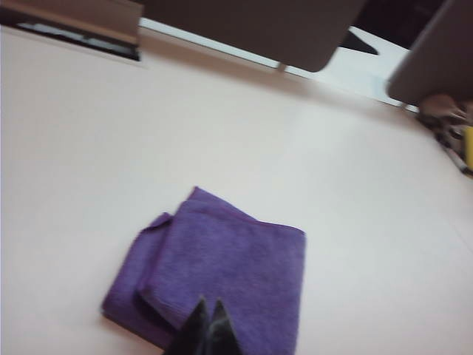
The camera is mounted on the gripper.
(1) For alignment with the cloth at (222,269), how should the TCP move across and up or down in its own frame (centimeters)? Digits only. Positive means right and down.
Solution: (-1.1, 14.3)
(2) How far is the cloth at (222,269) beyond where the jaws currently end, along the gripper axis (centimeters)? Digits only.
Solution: 16.4
